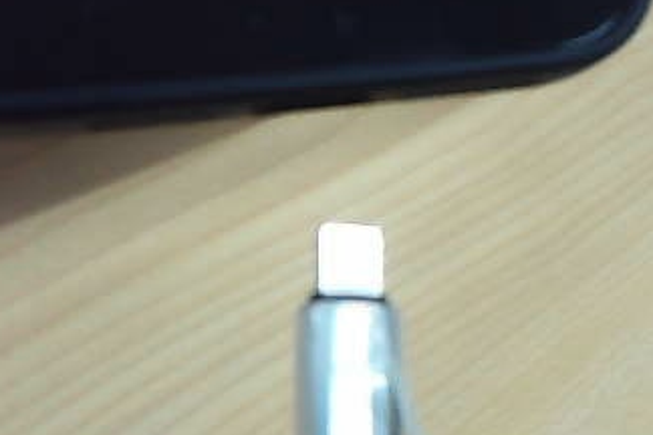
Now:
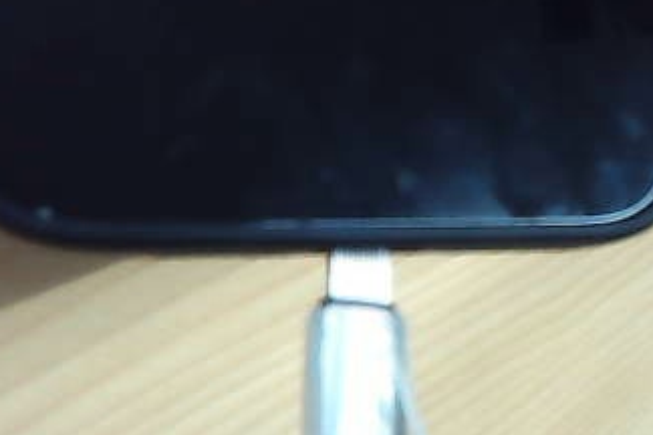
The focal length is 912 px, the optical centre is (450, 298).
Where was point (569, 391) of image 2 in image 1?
[557, 323]
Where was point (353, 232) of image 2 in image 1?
moved
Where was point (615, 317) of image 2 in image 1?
[605, 246]
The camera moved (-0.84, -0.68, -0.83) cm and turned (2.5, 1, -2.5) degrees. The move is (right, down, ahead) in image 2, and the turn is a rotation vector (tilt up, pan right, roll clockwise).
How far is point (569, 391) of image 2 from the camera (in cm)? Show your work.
In image 1: (557, 323)
Lens distortion: small
Corrected for the turn = (557, 323) rotated by (-2.5, -1, 2.5) degrees = (539, 367)
Disparity in x = 539 - 569 = -30 px
Pixels from centre = 539 - 450 = 89 px
Depth = (focal length * move right - pixels from centre * move ahead) / disparity = (912 * (-0.84) - 89 * (-0.83)) / (-30) = (-766.08 - (-73.87)) / (-30) = -692.21 / (-30) = 23.1 cm
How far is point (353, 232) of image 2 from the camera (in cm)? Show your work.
In image 1: it moved, so can't triangulate
Depth ≈ 8.9 cm
